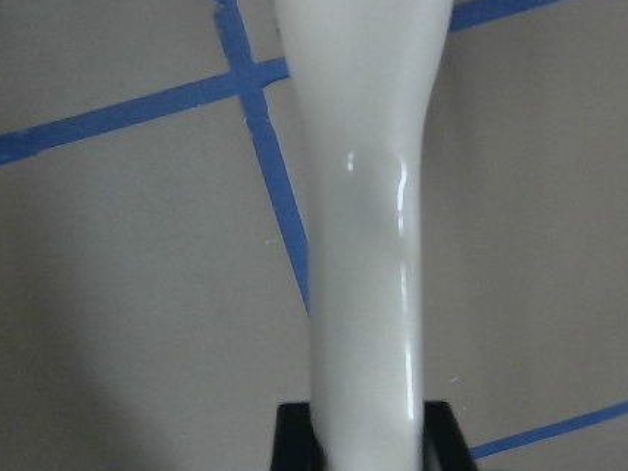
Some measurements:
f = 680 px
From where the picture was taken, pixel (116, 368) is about 324 mm away.
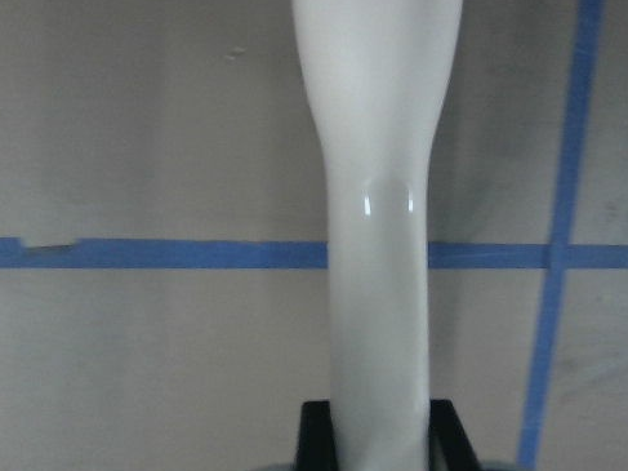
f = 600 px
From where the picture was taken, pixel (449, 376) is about 234 mm away.
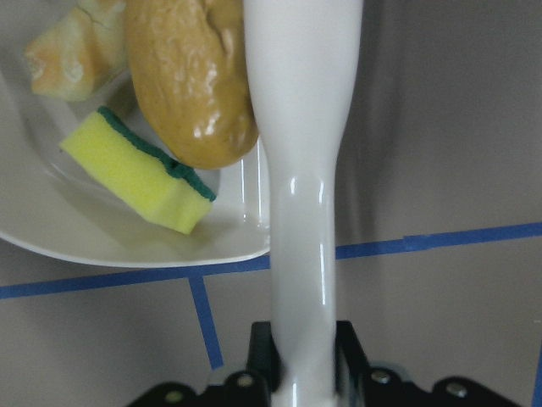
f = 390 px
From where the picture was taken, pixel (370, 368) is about 119 mm away.
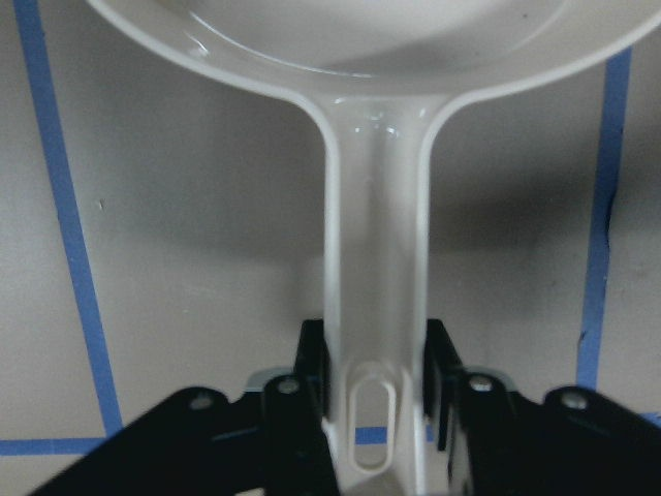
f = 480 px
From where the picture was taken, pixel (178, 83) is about 207 mm away.
